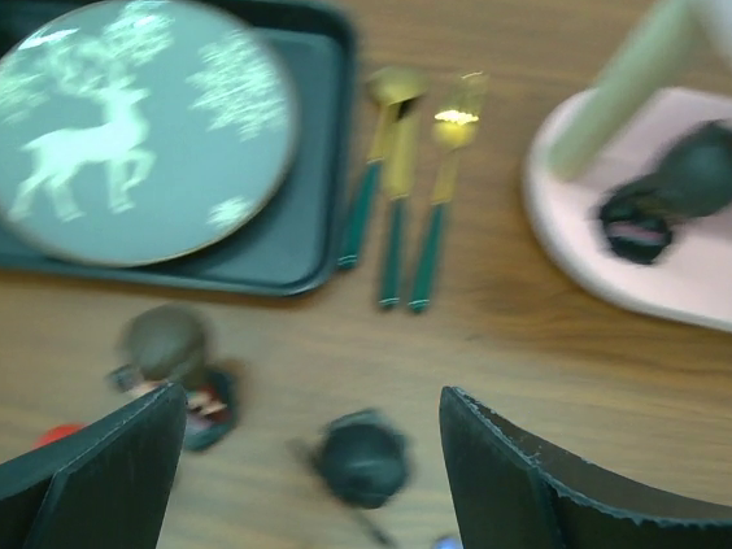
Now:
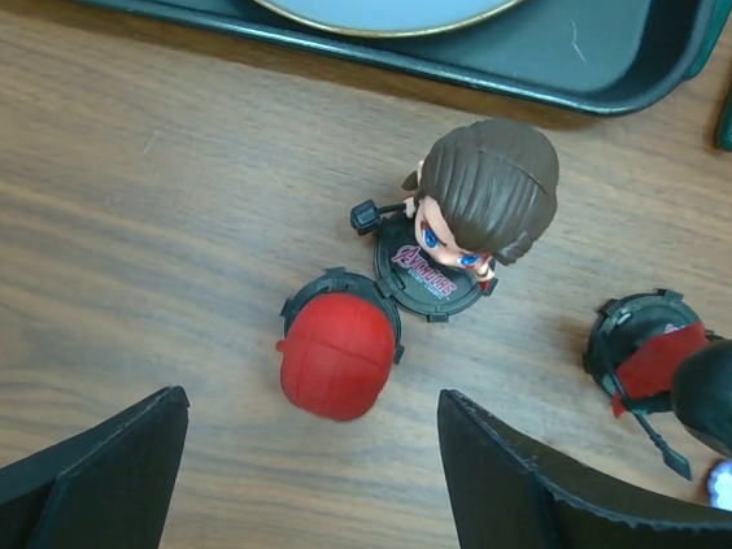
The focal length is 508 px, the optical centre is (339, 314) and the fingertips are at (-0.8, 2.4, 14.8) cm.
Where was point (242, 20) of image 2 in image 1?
[47, 261]
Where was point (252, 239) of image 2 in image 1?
[54, 407]
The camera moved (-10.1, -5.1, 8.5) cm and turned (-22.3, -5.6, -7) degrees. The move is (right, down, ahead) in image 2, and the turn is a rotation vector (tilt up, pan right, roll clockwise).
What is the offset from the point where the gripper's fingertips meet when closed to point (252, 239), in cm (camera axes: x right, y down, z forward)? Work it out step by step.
In image 1: (54, 407)
Lens distortion: small
With the camera's turn undone = (54, 407) rotated by (22.3, 5.6, 7) degrees = (115, 176)
Shift in x = 115 - 252 = -137 px
Pixels from centre = 115 - 339 = -224 px
Depth = (focal length · move right - pixels from centre · move ahead) / shift = (508 · (-10.1) - (-224) · 8.5) / (-137) = (-5130.8 - (-1904)) / (-137) = -3226.8 / (-137) = 23.6 cm
Right of the camera = (x - centre x) · depth / focal length = (252 - 339) · 23.6 / 508 = -4.0 cm
Down from the camera = (y - centre y) · depth / focal length = (239 - 314) · 23.6 / 508 = -3.5 cm
From the fingertips = (right, down, depth) - fingertips = (-4.0, -3.5, 23.6) - (-0.8, 2.4, 14.8) = (-3.2, -5.9, 8.8) cm
Between the fingers? no
